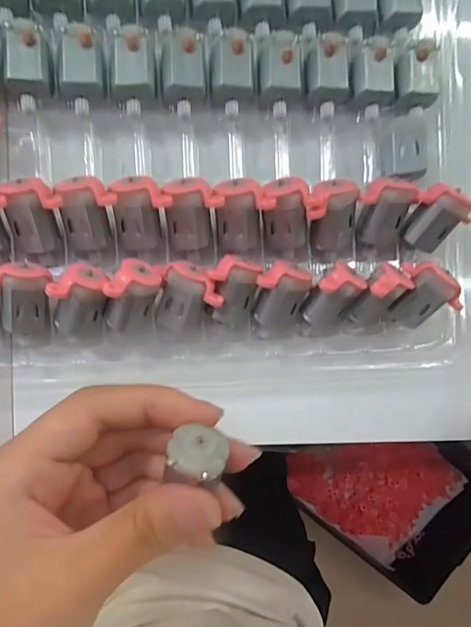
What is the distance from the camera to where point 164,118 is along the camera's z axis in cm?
21.8

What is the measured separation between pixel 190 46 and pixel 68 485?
0.192 m

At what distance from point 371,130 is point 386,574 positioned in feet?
3.536

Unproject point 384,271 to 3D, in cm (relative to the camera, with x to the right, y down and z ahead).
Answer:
(6.4, -1.6, 21.1)

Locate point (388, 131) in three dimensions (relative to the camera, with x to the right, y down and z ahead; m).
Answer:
(0.069, -0.082, 0.237)

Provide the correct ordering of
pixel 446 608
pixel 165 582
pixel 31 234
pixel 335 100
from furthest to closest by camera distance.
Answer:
pixel 446 608
pixel 165 582
pixel 335 100
pixel 31 234

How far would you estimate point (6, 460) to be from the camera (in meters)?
0.122

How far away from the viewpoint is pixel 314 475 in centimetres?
104.1

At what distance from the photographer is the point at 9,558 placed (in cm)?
11.0

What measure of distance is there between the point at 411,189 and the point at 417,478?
3.539 ft

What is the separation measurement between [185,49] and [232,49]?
0.069 ft

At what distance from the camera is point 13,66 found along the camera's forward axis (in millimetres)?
192

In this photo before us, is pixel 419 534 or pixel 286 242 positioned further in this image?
pixel 419 534

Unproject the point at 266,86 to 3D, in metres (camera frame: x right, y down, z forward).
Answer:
(0.012, -0.099, 0.223)

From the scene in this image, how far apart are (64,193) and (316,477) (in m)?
1.004

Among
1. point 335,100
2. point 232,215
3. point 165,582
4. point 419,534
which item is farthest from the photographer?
point 419,534

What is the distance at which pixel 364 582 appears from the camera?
0.981 metres

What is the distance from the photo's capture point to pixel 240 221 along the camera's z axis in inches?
7.99

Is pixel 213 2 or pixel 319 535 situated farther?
pixel 319 535

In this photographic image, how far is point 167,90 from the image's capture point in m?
0.213

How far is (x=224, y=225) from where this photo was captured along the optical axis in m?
0.206

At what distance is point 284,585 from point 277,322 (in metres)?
0.260

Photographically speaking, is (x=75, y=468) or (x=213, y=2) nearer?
(x=75, y=468)
